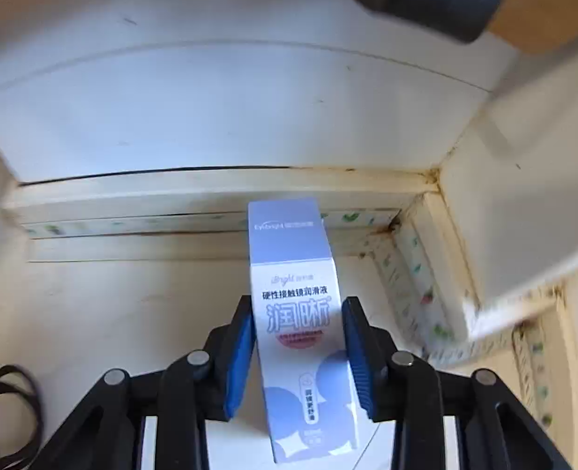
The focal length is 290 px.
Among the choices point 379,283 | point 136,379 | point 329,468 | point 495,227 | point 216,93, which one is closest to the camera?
point 136,379

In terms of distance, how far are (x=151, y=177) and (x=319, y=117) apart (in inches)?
3.34

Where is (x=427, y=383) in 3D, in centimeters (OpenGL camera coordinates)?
(3.7, -4.0, -6.3)

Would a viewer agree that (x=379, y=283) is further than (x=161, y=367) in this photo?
Yes

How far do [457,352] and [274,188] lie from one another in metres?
0.153

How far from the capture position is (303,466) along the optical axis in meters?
0.116

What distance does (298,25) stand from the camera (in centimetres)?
7.2

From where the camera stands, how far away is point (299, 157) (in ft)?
0.435

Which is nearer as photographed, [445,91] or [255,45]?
[255,45]

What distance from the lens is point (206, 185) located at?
0.439ft

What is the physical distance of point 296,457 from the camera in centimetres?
8.3

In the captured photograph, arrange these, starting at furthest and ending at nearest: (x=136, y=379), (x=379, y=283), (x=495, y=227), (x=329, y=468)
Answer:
(x=379, y=283), (x=495, y=227), (x=329, y=468), (x=136, y=379)

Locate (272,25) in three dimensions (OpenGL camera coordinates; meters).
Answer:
(-0.006, 0.064, -0.071)

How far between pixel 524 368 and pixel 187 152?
277mm

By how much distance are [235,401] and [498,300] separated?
15.0cm

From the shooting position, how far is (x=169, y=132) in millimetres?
107

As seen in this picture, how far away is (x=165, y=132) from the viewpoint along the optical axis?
0.106m

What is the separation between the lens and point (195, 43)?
0.239 feet

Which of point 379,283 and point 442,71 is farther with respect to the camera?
point 379,283

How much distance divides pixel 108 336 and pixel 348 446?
0.446ft

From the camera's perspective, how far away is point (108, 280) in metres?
0.147

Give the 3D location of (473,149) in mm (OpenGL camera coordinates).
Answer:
(105, 49, -134)

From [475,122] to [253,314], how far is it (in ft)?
0.456
